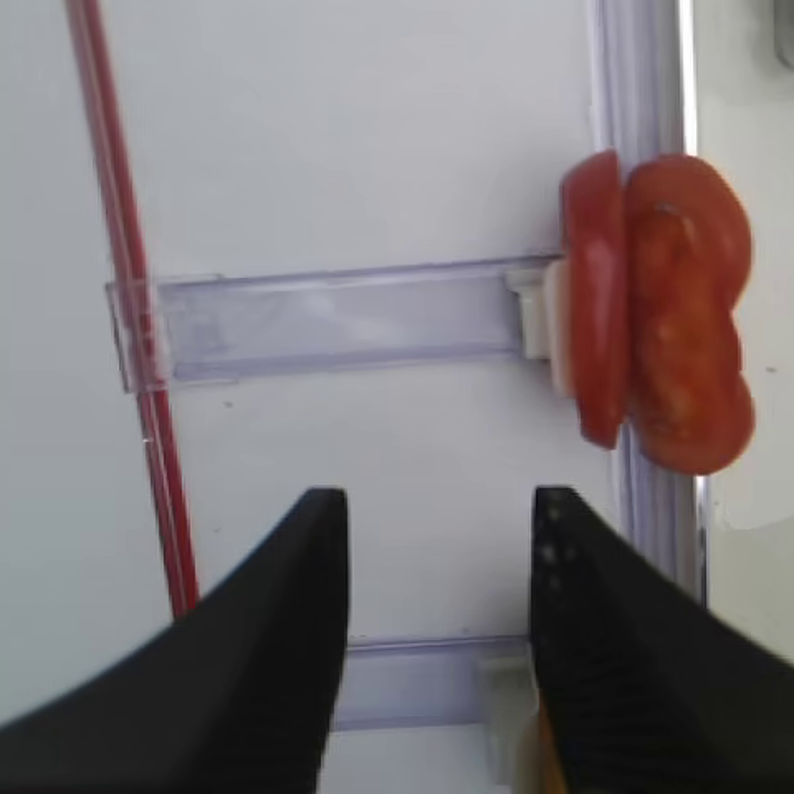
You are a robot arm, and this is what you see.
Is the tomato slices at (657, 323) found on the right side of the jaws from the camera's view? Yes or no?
yes
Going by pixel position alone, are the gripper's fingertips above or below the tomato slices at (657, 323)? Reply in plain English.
In the photo, the gripper's fingertips are below the tomato slices at (657, 323).
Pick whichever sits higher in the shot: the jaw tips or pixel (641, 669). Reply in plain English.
The jaw tips are higher in the shot.
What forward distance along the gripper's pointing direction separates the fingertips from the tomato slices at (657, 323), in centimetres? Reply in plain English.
The forward offset of the tomato slices at (657, 323) from the gripper's fingertips along the tool axis is 11.6 centimetres.
